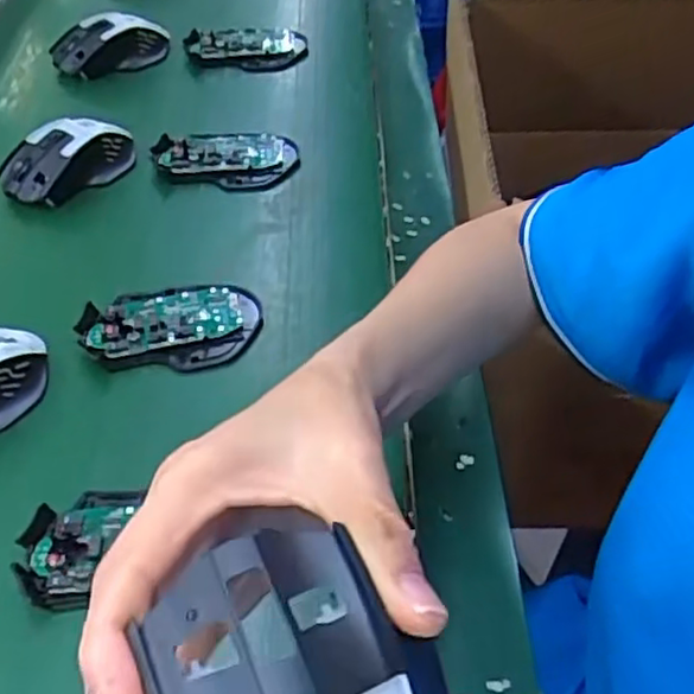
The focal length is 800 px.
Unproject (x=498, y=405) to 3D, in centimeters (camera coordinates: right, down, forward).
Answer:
(11.3, 4.3, 60.0)

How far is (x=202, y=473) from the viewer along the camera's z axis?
0.727 feet

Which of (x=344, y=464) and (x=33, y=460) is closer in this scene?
(x=344, y=464)

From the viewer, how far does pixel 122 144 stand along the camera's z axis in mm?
640

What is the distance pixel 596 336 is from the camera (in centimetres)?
38.4

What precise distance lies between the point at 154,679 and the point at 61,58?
0.699 metres

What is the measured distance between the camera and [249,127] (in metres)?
0.802

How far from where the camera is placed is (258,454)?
0.762 ft

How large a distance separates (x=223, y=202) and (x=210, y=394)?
193 mm

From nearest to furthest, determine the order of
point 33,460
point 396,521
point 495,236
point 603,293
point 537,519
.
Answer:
point 396,521, point 603,293, point 495,236, point 33,460, point 537,519

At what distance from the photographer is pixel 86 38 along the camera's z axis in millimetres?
735

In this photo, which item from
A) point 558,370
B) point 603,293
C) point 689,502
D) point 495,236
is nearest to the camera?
point 689,502

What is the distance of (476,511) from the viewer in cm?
43.1

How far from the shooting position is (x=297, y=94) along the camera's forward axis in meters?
0.771

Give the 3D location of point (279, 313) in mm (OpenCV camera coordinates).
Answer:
(-45, -22, 526)

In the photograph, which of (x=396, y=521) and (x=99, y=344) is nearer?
(x=396, y=521)

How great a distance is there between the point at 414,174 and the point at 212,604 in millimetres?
486

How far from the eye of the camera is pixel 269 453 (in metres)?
0.233

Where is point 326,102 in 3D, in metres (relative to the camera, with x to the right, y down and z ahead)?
(-0.018, -0.218, 0.706)

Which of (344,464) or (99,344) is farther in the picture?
(99,344)

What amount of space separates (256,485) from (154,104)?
631 mm

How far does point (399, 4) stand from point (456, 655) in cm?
66.5

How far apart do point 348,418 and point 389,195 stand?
38.9 centimetres
